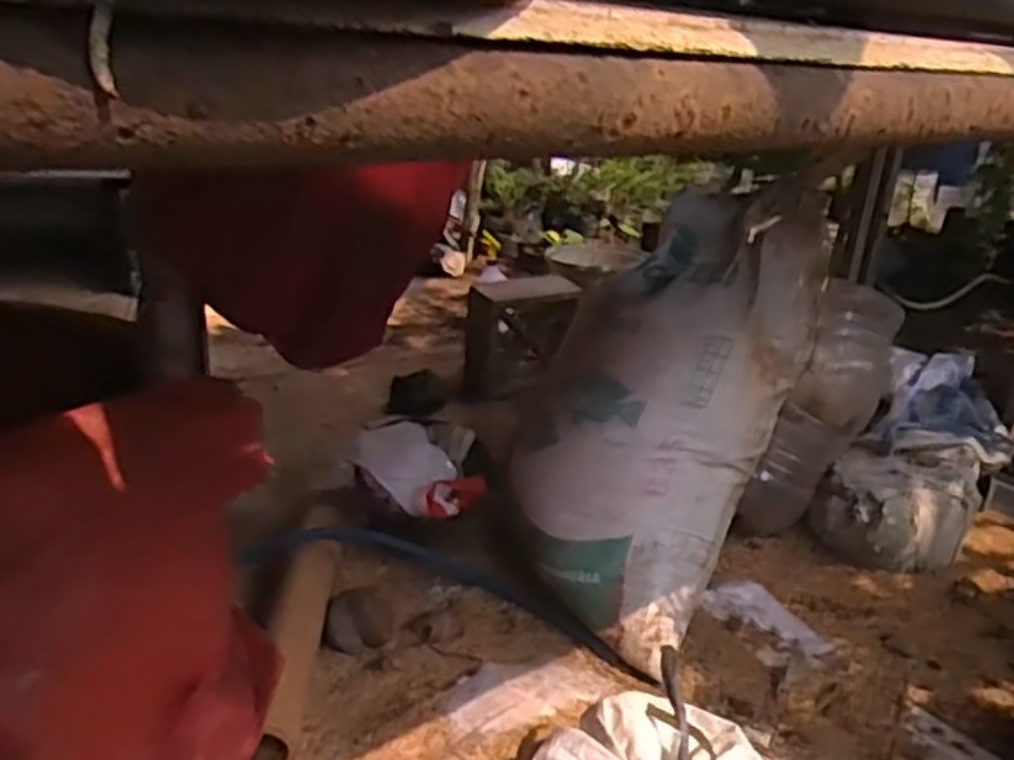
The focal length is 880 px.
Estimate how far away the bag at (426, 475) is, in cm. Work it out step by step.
Endpoints: (356, 476), (481, 476)
Physical size ≈ 19.9 cm
Size in pixels = 481 − 356 = 125 px
Distance from the camera = focal length × physical size ÷ size in pixels = 880 × 19.9 ÷ 125 = 140.1 cm
